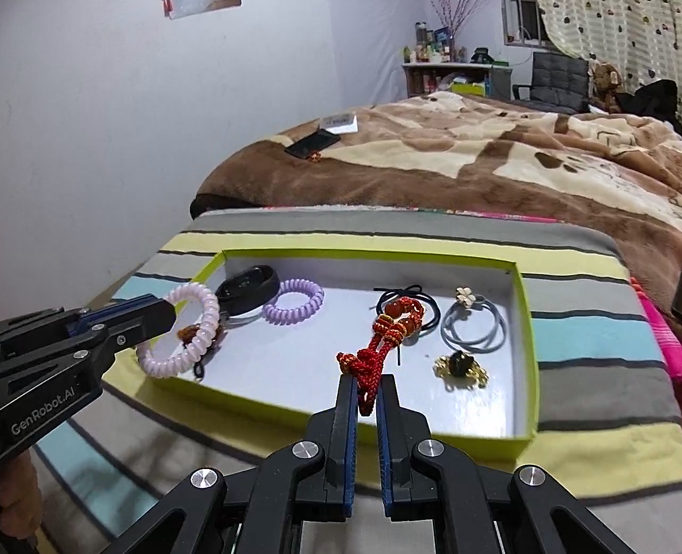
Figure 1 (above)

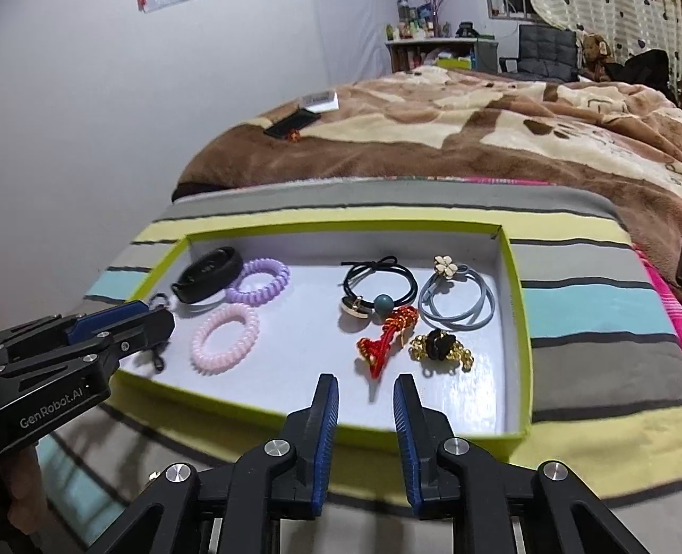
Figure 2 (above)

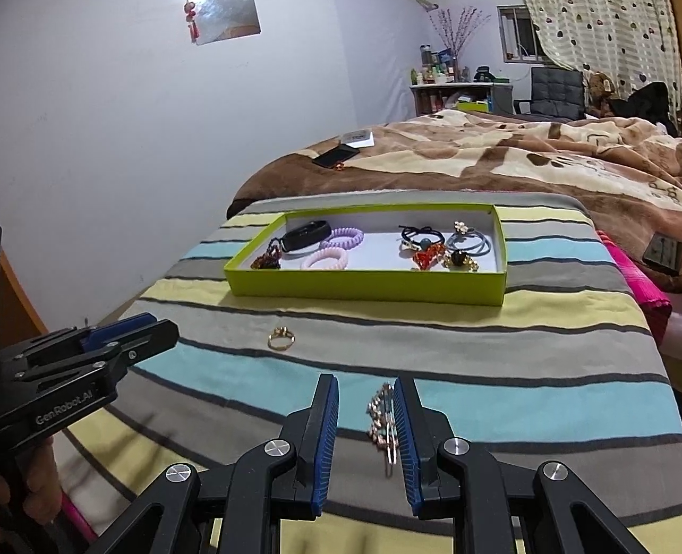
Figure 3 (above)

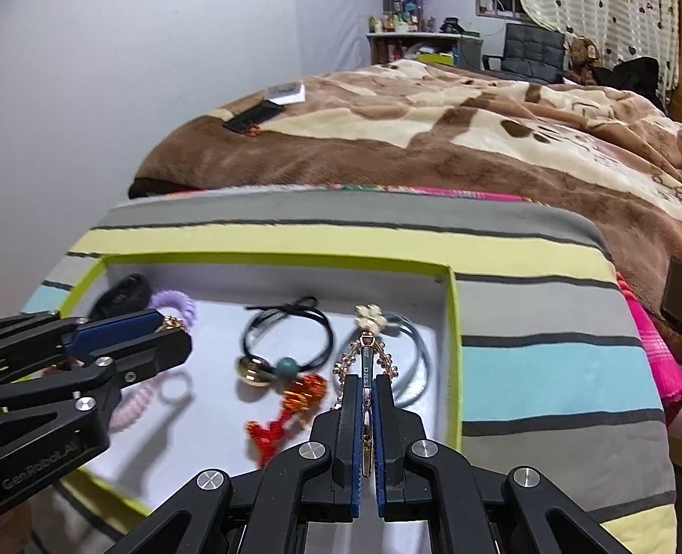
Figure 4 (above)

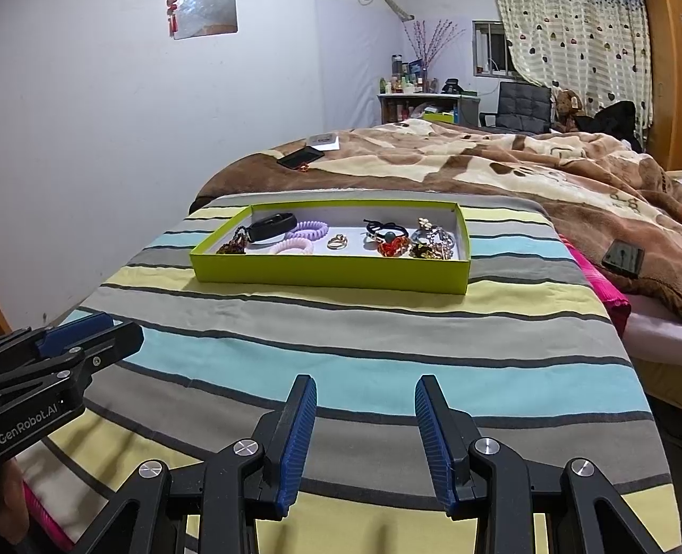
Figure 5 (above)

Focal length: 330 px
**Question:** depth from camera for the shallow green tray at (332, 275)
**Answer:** 28.8 centimetres

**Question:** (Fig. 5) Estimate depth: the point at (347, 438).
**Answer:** 16.5 centimetres

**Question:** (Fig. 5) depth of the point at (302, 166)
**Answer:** 97.7 centimetres

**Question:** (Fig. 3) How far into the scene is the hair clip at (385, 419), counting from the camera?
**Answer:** 18.6 centimetres

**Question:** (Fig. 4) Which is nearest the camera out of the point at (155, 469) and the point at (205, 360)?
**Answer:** the point at (155, 469)

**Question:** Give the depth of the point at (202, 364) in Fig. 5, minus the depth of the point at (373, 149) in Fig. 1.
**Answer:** -57.4 centimetres

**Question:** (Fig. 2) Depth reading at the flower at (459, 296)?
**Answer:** 20.3 centimetres

